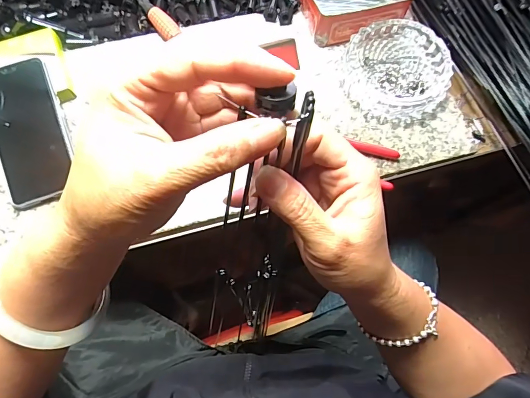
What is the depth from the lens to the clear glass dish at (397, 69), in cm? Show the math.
Edges: (341, 70), (453, 70)
Real span across the view ≈ 13.0 cm
Span in pixels = 453 − 341 = 112 px
Focal length ≈ 360 px
Depth = focal length × real span ÷ span in pixels = 360 × 13.0 ÷ 112 = 41.8 cm
